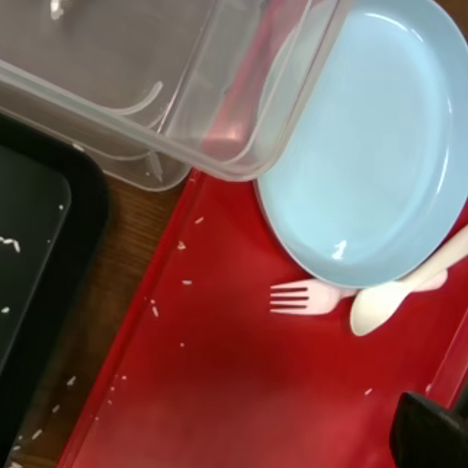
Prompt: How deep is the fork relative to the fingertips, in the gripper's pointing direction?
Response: 20 cm

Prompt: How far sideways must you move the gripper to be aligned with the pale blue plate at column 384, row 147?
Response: 15 cm to the right

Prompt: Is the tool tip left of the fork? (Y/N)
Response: Y

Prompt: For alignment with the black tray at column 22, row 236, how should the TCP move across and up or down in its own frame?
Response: 7 cm to the left and 3 cm down

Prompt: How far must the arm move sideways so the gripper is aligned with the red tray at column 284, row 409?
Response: 8 cm to the right

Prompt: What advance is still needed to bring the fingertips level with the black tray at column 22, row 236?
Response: 15 cm

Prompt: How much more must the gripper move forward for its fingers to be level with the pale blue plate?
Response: 25 cm

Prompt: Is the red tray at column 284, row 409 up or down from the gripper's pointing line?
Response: down

